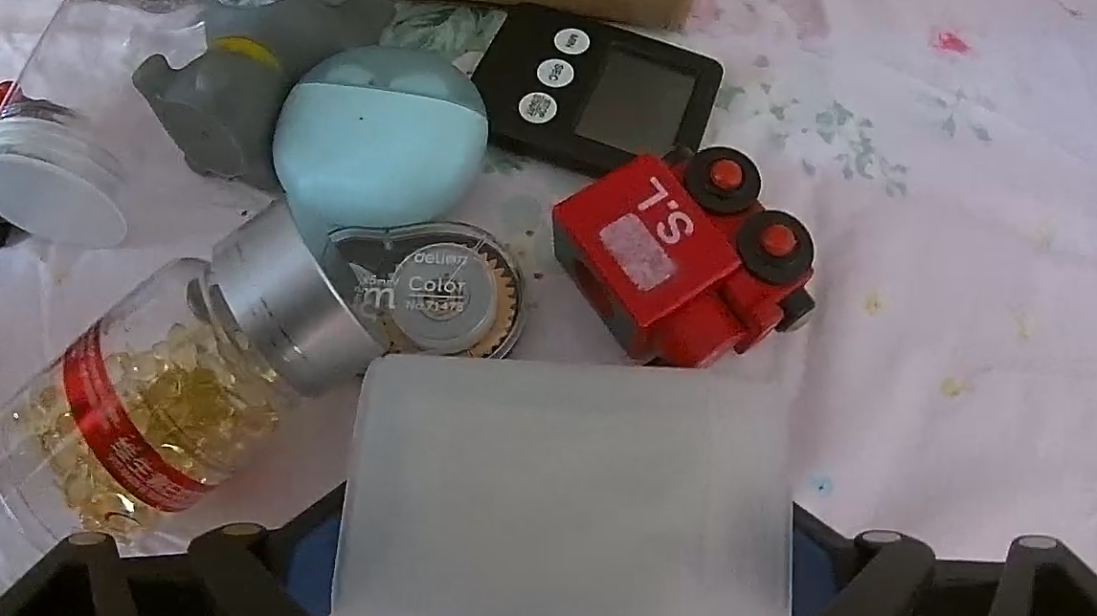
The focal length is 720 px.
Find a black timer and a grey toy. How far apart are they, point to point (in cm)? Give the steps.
Black timer: pixel (598, 85), depth ≈ 19.7 cm
Grey toy: pixel (243, 77), depth ≈ 16.2 cm
Difference across the image ≈ 9.2 cm
Depth difference = 19.7 - 16.2 = 3.5 cm
Straight-line distance = √(difference across the image² + depth difference²) = √(9.2² + 3.5²) = 9.8 cm
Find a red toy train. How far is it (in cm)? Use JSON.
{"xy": [679, 258], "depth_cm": 15.7}
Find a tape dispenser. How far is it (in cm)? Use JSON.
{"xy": [436, 287], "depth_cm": 17.0}
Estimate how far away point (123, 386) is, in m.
0.117
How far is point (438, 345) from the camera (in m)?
0.165
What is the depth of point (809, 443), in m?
0.171
